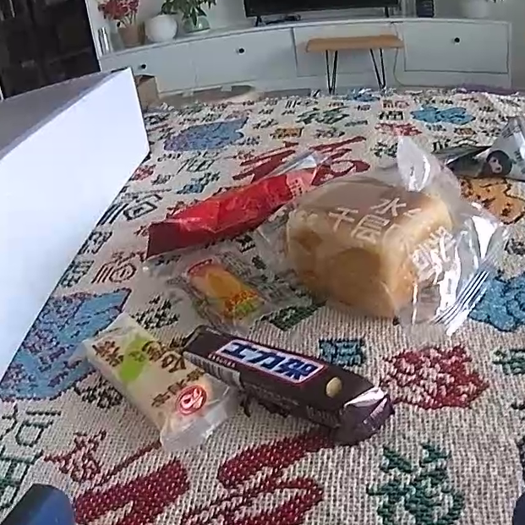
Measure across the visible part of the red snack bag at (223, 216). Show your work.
Physical size ≈ 13.0 cm
Endpoints: (146, 252), (316, 174)
Apparent size = √((316 − 146)² + (252 − 174)²) = 187 px
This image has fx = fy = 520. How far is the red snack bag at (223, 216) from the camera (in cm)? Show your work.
Distance from the camera = focal length × physical size / apparent size = 520 × 13.0 / 187 = 36.1 cm
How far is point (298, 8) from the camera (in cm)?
249.0
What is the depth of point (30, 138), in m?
0.288
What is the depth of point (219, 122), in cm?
58.8
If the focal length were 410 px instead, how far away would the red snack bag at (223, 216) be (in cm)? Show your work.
Distance from the camera = focal length × physical size / apparent size = 410 × 13.0 / 187 = 28.5 cm
